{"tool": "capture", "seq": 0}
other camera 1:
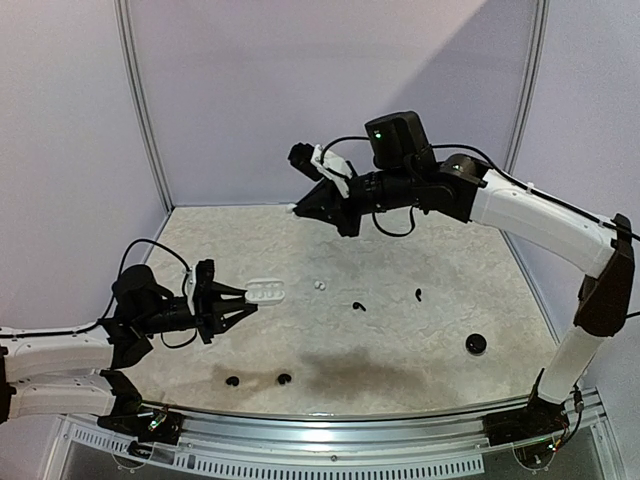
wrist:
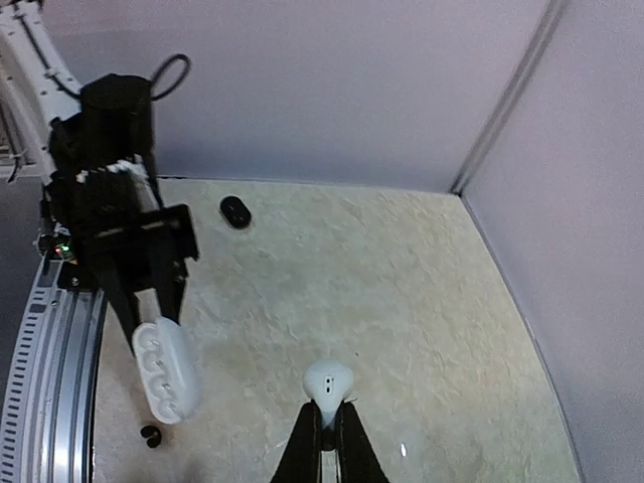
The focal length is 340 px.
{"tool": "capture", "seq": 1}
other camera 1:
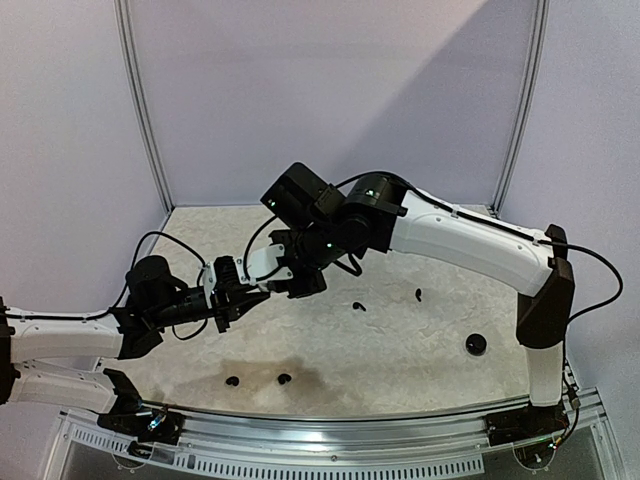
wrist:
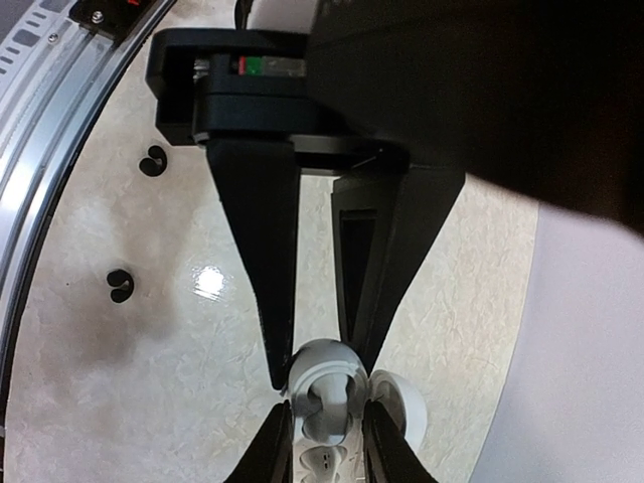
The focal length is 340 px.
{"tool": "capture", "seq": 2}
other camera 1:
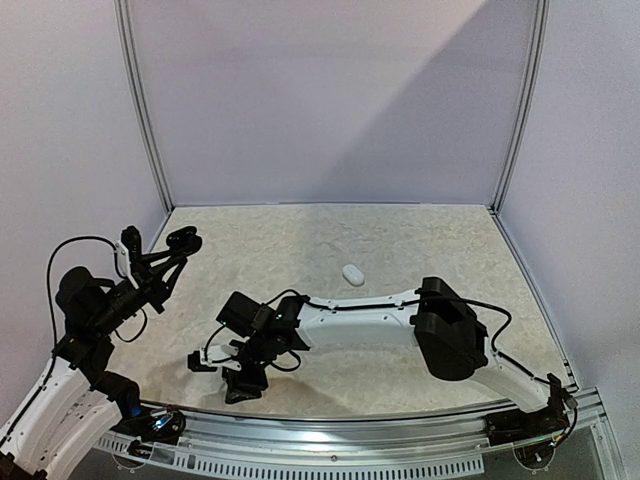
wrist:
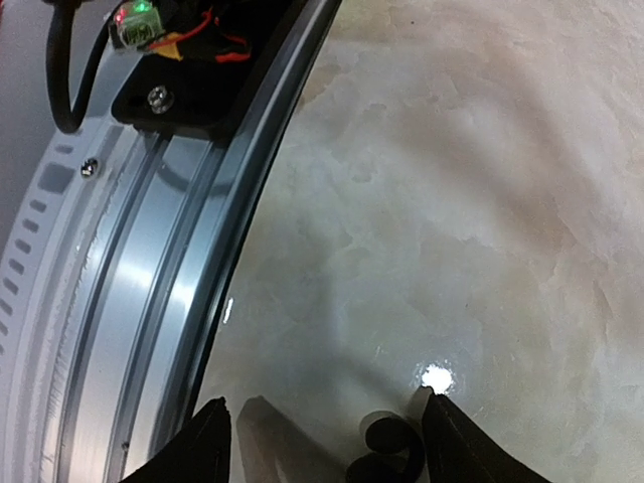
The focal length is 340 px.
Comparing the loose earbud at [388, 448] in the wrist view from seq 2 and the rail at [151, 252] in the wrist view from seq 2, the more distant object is the rail.
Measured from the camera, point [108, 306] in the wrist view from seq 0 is 41.2 centimeters away.
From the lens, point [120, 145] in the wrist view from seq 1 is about 25.3 centimeters away.
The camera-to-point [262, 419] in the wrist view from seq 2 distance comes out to 10.1 centimeters.
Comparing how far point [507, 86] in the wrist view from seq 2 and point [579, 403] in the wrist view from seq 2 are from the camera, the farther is point [507, 86] in the wrist view from seq 2.
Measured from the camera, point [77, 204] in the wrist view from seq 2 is 13.1 centimeters away.
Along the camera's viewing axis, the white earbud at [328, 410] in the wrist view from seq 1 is 9.1 centimeters out.
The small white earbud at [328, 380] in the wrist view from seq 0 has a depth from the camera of 8.9 centimeters.
